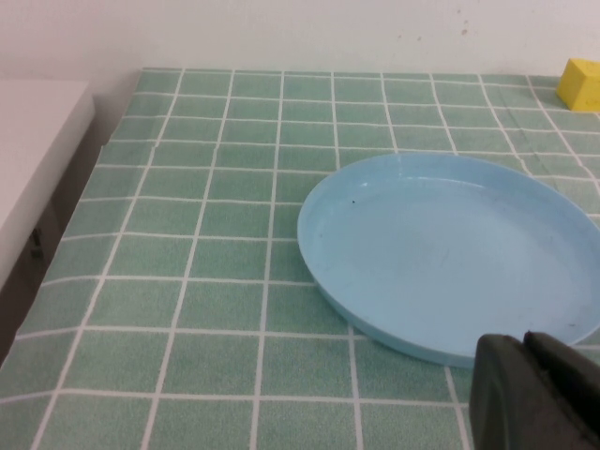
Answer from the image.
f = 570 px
### Compute the depth of the plate at 450,254 in camera coordinates. Answer in centimetres. Just the number.
40.8

### The spot at pixel 15,407 from the plate at 450,254, distance, in centimetres? Just the number.
28.8

### Is the spot at pixel 458,357 nearer than 70 cm to the camera or not? Reply YES or NO.
YES

### Which is closer to where the photo was taken from, the spot at pixel 531,202 or the spot at pixel 202,355?
spot at pixel 202,355

